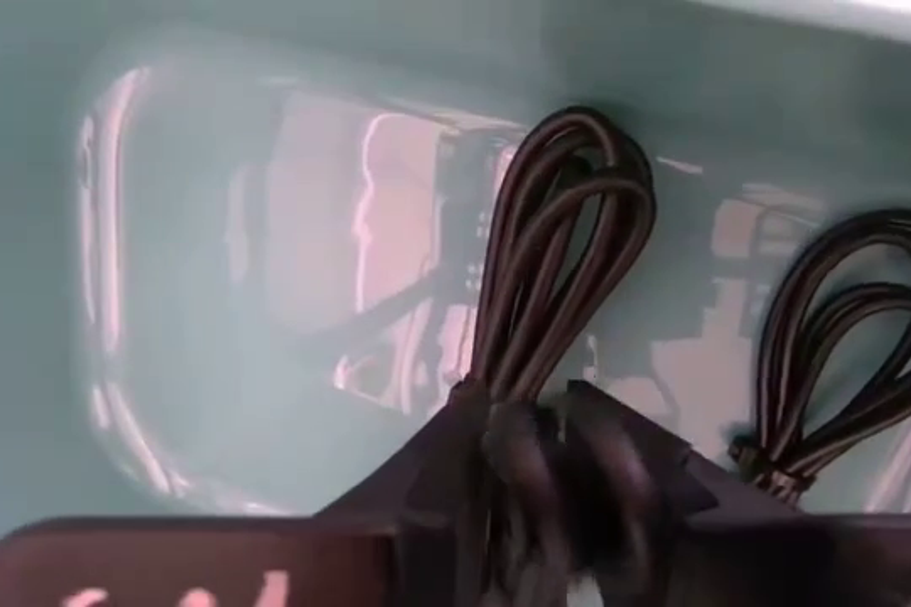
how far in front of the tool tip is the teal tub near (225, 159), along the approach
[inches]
2.5

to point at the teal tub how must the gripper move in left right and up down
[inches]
left by 3.3, up by 1.6

